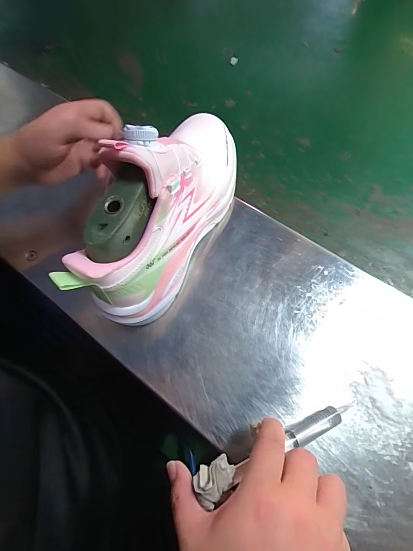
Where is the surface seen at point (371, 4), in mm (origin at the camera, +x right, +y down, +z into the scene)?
(352, -579, 679)

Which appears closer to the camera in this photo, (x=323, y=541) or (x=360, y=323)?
(x=323, y=541)

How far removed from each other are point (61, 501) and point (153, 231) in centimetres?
25.6

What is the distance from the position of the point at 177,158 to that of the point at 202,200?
55 mm

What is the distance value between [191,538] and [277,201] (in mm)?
361

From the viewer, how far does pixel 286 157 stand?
0.44 meters

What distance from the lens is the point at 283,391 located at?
0.31m

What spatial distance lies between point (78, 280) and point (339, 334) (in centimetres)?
25.3

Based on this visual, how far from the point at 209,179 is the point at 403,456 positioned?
12.65 inches

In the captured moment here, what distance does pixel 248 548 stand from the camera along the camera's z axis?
187 millimetres

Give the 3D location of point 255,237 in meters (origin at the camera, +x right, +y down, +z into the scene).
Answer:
(0.057, -0.044, 0.371)

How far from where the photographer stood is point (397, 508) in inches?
10.47

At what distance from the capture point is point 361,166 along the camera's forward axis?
1.408 feet

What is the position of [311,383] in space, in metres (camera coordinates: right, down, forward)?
(0.102, 0.104, 0.307)

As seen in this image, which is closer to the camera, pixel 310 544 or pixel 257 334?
pixel 310 544

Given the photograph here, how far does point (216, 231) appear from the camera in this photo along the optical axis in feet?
1.29

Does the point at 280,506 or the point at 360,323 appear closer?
the point at 280,506

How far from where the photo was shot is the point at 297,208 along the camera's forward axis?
416 millimetres

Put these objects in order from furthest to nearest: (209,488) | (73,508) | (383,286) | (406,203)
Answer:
1. (406,203)
2. (383,286)
3. (73,508)
4. (209,488)

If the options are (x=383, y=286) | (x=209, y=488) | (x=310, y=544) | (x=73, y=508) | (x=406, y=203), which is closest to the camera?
(x=310, y=544)

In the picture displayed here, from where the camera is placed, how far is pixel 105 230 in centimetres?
24.7

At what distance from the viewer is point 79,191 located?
1.405ft

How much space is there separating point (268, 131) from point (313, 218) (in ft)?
0.52
